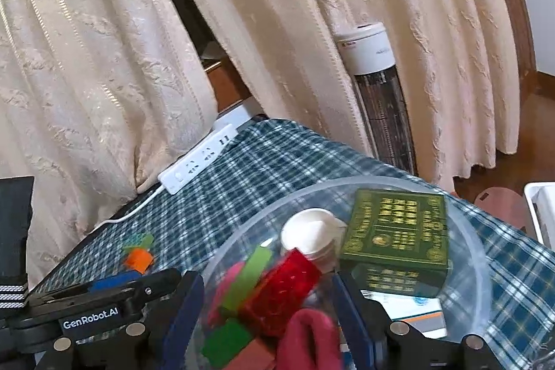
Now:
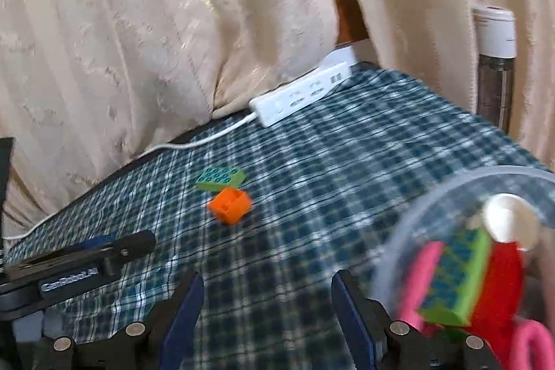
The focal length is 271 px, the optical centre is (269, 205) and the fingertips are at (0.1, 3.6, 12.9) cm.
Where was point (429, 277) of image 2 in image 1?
[224, 292]
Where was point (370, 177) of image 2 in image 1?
[226, 221]
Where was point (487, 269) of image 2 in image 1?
[262, 277]
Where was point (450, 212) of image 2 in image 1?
[264, 240]
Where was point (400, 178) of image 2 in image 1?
[246, 217]
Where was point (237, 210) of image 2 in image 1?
[142, 264]
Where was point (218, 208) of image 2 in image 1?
[130, 265]
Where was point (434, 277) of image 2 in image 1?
[228, 292]
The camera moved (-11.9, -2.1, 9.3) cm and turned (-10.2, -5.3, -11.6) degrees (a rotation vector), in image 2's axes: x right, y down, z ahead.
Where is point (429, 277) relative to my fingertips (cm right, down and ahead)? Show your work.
Same point in image 1: (224, 292)
Lens distortion: too large to triangulate
Depth by eye ≈ 13.9 cm
Right of the camera ≈ 9.6 cm
Down from the camera ≈ 4.3 cm
Offset = (right, down, depth) − fingertips = (9.6, 4.3, 13.9) − (0.1, 3.6, 12.9) = (9.5, 0.7, 1.0) cm
Between the fingers? no
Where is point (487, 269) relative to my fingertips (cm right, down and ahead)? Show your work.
Same point in image 1: (262, 277)
Lens distortion: too large to triangulate
Depth by eye ≈ 11.8 cm
Right of the camera ≈ 12.8 cm
Down from the camera ≈ 3.8 cm
Offset = (right, down, depth) − fingertips = (12.8, 3.8, 11.8) − (0.1, 3.6, 12.9) = (12.7, 0.2, -1.1) cm
Between the fingers? no
